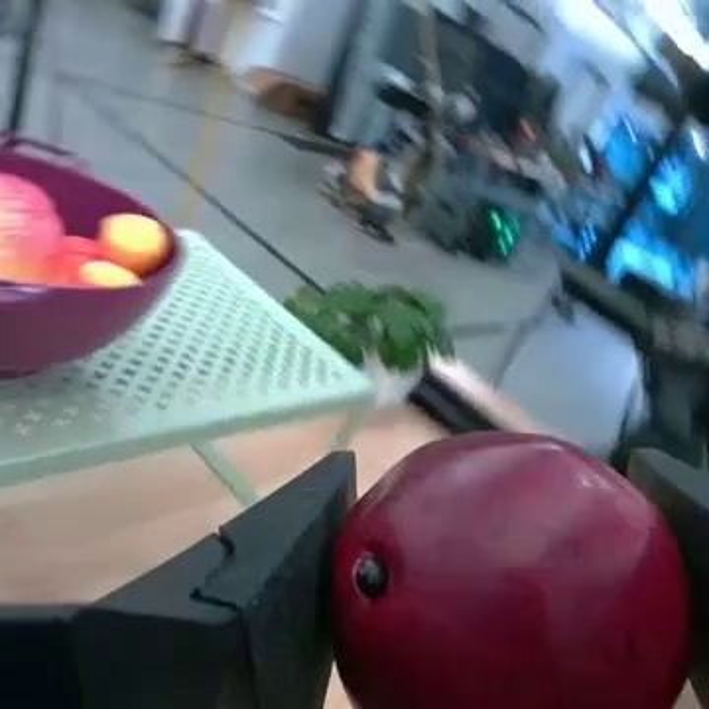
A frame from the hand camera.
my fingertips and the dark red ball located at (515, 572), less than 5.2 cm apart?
yes
